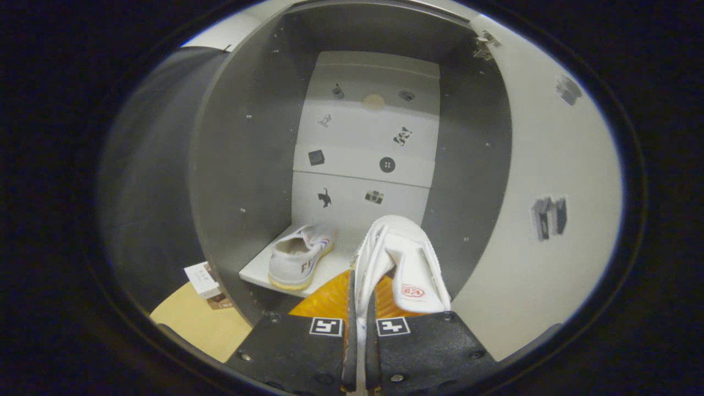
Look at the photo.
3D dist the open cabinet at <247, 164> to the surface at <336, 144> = 21.5 cm
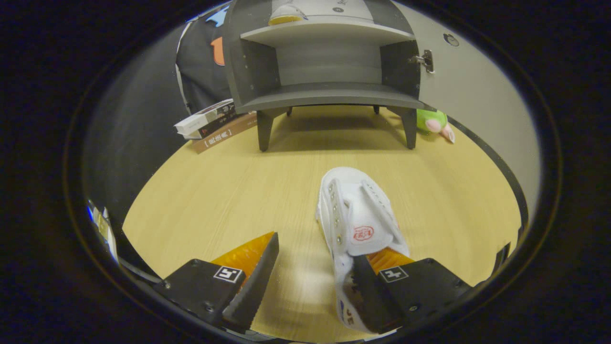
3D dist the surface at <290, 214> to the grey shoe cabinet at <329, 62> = 50.3 cm
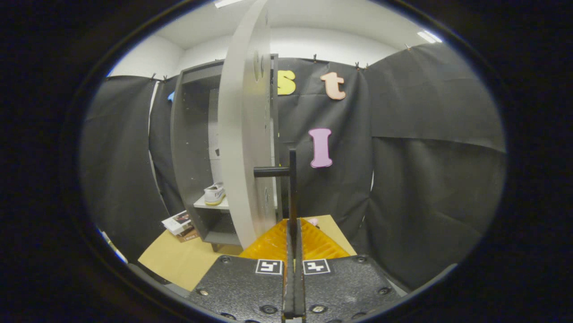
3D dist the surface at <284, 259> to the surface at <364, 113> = 83.7 cm
